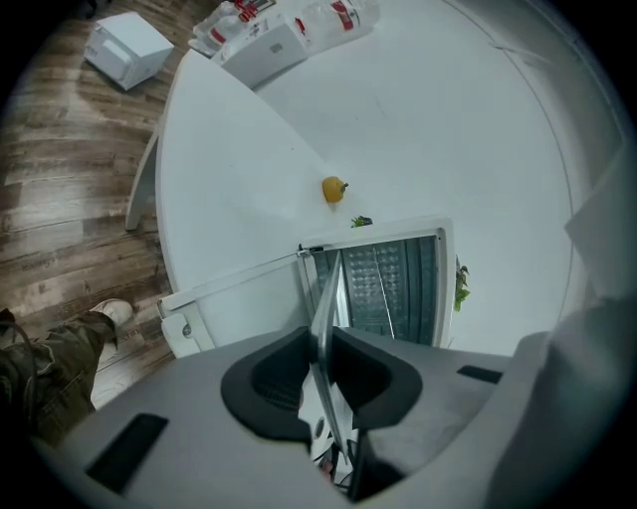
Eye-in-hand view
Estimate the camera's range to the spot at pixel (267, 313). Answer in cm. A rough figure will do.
20cm
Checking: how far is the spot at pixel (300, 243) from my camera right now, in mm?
316mm
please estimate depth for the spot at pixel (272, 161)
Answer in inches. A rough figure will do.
10in
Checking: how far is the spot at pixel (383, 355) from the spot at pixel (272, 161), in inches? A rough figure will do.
13in
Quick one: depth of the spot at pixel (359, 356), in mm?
71mm
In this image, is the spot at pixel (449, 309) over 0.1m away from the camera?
yes
